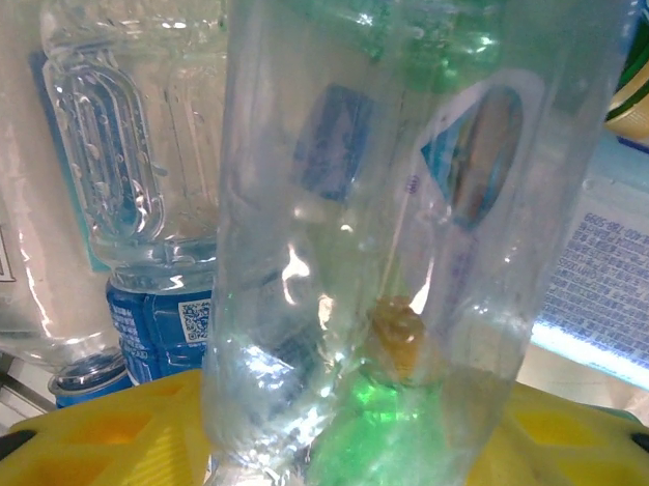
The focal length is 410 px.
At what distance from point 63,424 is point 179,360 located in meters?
0.040

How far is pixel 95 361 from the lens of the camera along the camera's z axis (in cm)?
14.7

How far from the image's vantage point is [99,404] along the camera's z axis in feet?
0.238

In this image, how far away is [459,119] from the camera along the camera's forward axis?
0.095 meters

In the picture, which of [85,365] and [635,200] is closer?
[635,200]

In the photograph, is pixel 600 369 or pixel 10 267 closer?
pixel 600 369

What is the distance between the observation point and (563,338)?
3.80 inches

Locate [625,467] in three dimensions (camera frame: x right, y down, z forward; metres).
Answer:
(0.043, 0.032, 0.058)

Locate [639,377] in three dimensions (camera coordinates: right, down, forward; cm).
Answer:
(7.6, 3.2, 9.7)

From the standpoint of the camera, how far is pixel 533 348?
0.149 metres

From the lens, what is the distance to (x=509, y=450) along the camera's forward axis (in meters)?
0.064

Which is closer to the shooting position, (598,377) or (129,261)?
(129,261)

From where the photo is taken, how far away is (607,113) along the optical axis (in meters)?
0.100

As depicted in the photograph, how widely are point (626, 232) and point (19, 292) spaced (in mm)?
164

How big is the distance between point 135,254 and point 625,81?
0.129m

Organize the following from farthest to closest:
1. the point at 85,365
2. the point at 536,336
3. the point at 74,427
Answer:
the point at 85,365
the point at 536,336
the point at 74,427

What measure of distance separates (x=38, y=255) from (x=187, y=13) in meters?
0.085

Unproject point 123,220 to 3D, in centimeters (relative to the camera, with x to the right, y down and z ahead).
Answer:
(-5.2, -0.6, 10.5)

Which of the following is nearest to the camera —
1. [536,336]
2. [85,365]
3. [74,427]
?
[74,427]

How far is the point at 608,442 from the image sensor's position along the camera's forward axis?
0.062m

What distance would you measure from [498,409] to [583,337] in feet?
0.127

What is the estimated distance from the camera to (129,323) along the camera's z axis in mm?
108
